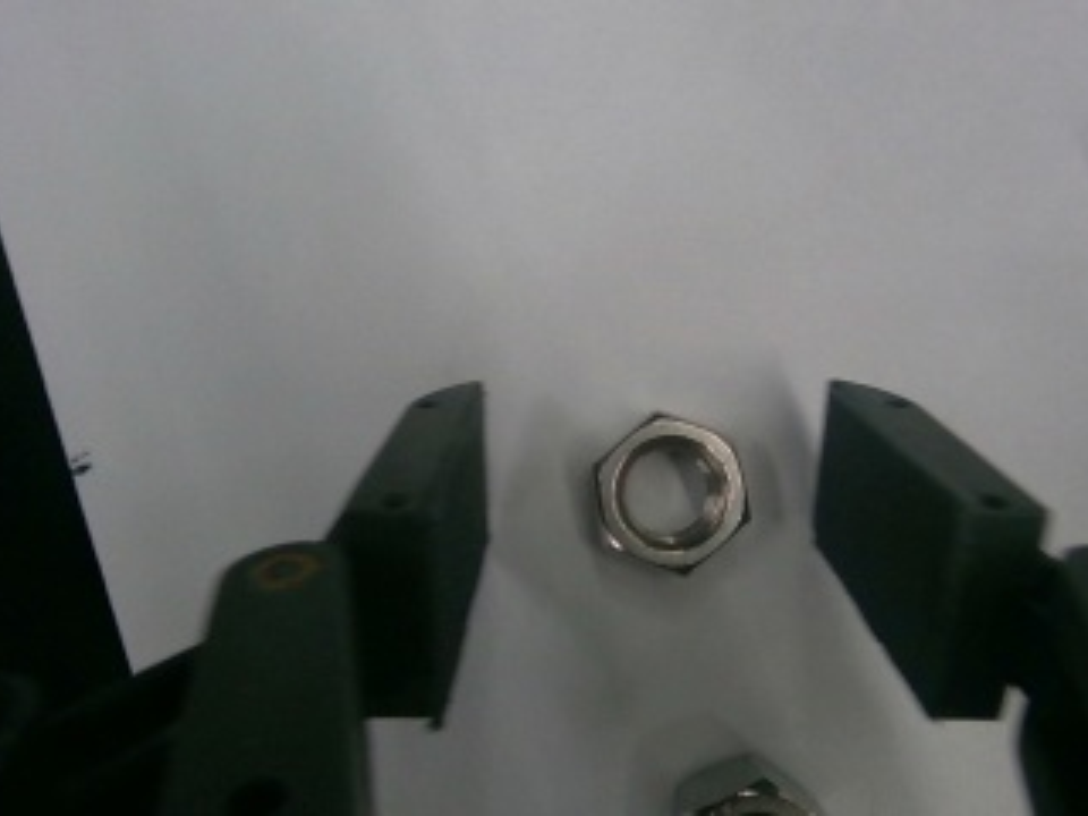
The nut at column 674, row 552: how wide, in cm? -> 2.2 centimeters
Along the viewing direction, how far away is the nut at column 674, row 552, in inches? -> 4.0 inches
